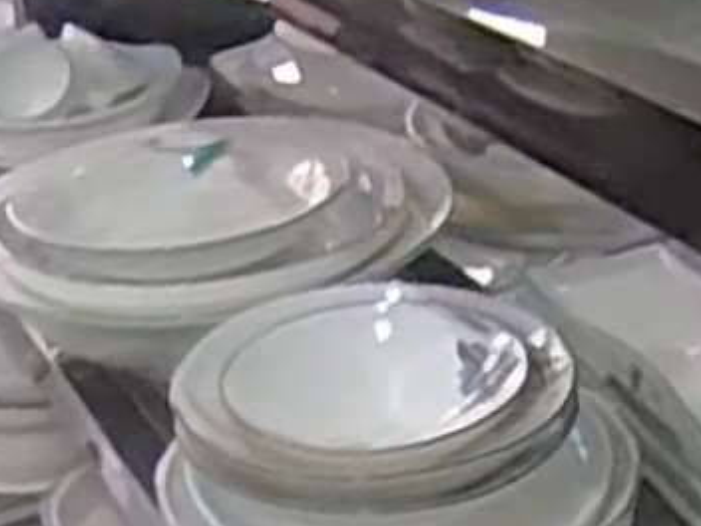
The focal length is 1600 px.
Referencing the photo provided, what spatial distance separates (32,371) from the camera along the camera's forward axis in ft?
4.900

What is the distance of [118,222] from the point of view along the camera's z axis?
1.320m

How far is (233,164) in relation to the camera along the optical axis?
1336 mm

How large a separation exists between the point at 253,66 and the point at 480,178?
20.11 inches

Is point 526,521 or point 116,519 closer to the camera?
point 526,521

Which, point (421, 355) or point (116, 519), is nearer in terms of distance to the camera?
point (421, 355)

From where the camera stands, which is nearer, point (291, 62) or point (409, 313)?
point (409, 313)

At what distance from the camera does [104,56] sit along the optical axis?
1637 millimetres

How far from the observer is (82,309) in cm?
115.4

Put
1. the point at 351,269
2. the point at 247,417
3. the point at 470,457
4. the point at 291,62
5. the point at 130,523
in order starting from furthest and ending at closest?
1. the point at 291,62
2. the point at 130,523
3. the point at 351,269
4. the point at 247,417
5. the point at 470,457

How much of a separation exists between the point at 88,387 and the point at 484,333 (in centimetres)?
44.3

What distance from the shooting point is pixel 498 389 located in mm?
895

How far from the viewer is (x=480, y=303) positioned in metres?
0.999

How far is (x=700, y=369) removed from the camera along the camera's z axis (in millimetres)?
997

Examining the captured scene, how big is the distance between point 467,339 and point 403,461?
15.2 centimetres

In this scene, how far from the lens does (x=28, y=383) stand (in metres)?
1.471

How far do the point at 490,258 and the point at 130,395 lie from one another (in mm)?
313

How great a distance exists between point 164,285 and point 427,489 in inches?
14.32

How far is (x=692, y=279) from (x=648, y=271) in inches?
1.42

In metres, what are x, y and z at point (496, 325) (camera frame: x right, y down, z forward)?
(0.088, 0.038, 0.965)

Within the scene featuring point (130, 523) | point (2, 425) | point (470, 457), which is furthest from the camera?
point (2, 425)

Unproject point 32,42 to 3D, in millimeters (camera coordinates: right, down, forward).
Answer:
(-314, -217, 1589)

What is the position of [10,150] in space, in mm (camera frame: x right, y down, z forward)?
(-322, -106, 1519)
